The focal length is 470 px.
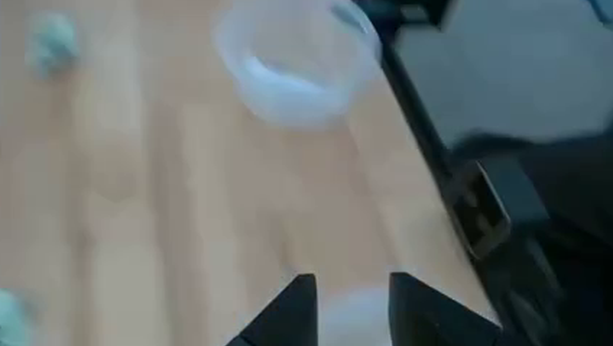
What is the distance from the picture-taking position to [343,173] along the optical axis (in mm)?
314

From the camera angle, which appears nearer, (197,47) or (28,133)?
(28,133)

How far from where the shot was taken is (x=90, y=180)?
0.965 feet

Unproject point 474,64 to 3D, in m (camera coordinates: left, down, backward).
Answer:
(-0.599, -0.383, -1.693)

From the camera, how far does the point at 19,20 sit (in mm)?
374

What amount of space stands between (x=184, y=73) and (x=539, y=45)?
1.784m

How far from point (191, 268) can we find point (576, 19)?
83.09 inches

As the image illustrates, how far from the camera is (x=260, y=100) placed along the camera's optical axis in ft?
1.019

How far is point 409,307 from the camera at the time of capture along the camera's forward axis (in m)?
0.087

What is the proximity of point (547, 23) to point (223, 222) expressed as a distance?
6.480 ft

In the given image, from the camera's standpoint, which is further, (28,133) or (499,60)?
(499,60)

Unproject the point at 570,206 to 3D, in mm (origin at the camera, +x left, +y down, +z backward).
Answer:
(-359, 46, -632)

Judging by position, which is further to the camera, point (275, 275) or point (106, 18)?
point (106, 18)

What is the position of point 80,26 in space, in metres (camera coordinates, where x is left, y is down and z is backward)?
(0.179, -0.115, -0.375)

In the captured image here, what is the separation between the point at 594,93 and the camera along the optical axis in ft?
5.472

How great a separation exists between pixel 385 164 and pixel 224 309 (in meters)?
0.144

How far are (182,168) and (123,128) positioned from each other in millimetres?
54

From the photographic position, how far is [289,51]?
36.8 centimetres

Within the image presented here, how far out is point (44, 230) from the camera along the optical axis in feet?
0.891

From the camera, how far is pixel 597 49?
1.812 metres

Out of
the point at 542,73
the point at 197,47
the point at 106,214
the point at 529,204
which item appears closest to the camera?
the point at 529,204

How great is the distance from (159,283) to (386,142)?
7.00 inches

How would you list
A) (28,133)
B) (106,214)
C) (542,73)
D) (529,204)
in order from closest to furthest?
1. (529,204)
2. (106,214)
3. (28,133)
4. (542,73)
